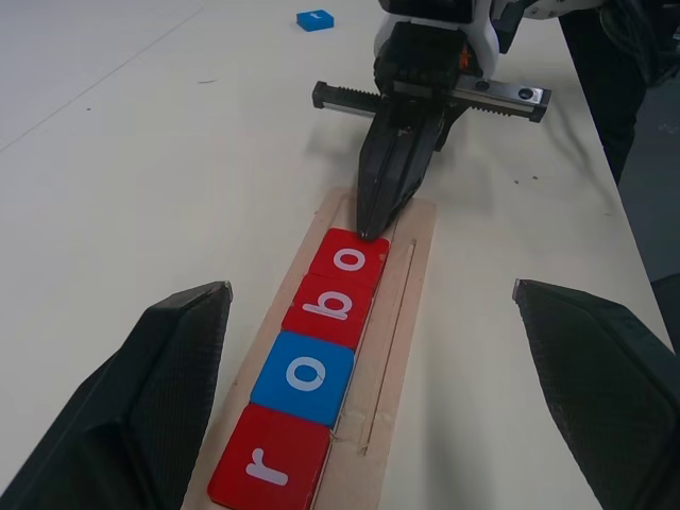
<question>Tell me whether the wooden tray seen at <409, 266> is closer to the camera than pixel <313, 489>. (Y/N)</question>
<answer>N.</answer>
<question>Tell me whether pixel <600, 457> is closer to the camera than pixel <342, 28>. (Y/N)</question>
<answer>Y.</answer>
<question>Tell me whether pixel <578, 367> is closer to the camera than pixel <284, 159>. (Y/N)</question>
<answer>Y.</answer>
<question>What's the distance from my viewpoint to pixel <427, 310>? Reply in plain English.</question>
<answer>0.190 m from the camera.</answer>
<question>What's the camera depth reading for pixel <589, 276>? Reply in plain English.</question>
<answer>I'd estimate 0.210 m.</answer>
